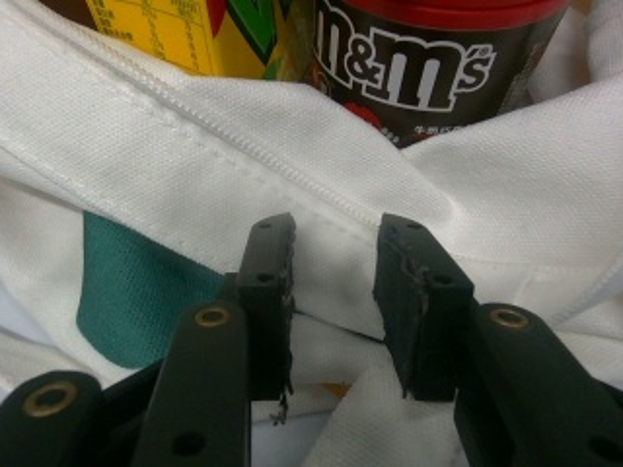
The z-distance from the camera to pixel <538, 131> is 0.103 m.
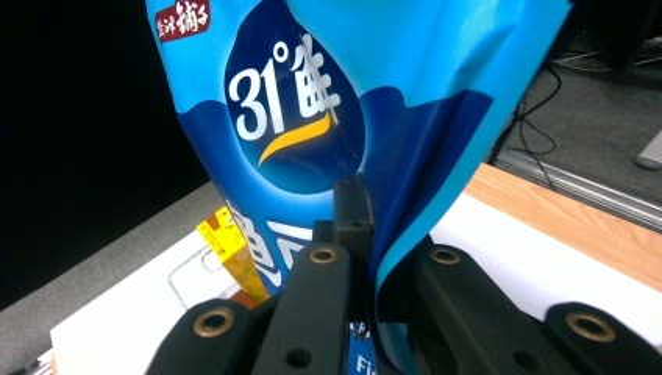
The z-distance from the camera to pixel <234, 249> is 0.314 m.
